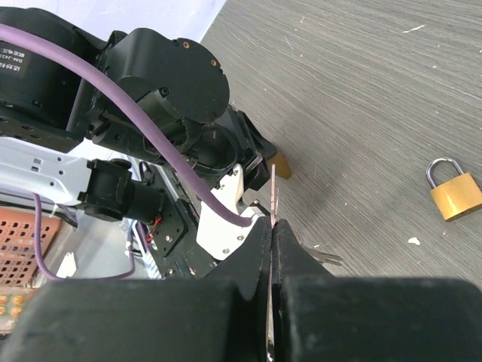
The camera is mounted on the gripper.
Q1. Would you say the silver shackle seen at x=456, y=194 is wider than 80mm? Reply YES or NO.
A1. NO

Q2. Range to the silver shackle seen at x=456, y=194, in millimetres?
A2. It's roughly 281mm from the lens.

